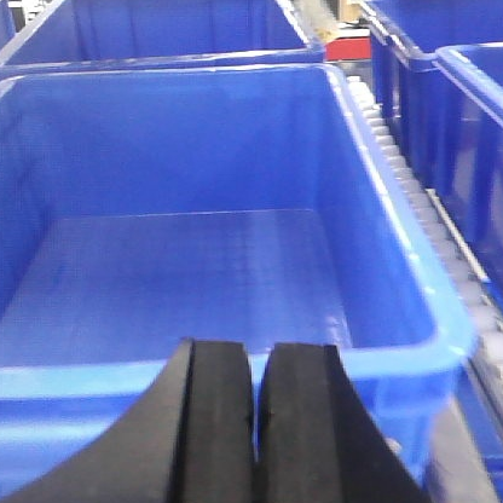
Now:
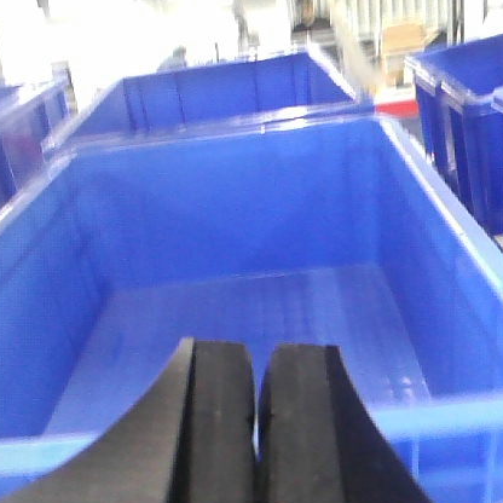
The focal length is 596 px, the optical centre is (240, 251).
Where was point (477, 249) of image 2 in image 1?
[395, 211]
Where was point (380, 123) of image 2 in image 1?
[327, 74]
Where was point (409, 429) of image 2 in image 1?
hidden
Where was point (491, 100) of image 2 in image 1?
[434, 58]
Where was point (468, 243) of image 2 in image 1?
[389, 204]
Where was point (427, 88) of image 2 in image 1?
[379, 37]
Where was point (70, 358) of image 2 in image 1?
[11, 283]
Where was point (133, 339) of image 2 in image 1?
[74, 267]
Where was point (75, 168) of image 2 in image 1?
[18, 92]
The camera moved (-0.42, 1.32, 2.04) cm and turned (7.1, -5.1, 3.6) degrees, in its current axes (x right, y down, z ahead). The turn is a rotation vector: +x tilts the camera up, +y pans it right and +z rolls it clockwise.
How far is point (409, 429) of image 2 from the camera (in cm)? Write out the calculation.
Same point in image 1: hidden, so can't triangulate
Depth: about 19.9 cm
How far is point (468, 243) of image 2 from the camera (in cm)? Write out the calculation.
Same point in image 1: (389, 204)
Lens distortion: small
Corrected for the turn = (389, 204) rotated by (-7.1, 5.1, -3.6) degrees = (445, 267)
Disparity in y = 267 - 243 = 24 px
Pixels from centre = 267 - 251 = 16 px
Depth = (focal length * move down - pixels from centre * move ahead) / disparity = (596 * 1.32 - 16 * 2.04) / 24 = (786.72 - 32.64) / 24 = 754.08 / 24 = 31.4 cm
